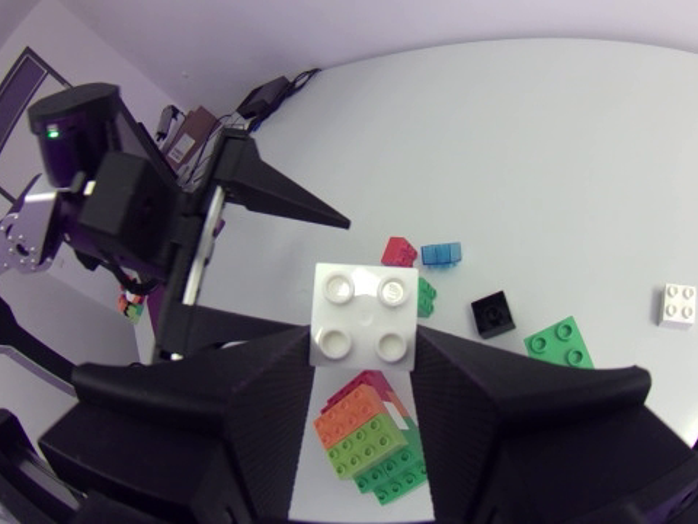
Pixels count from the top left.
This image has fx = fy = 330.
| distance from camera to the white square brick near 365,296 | 9.6 cm |
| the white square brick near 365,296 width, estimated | 3.1 cm |
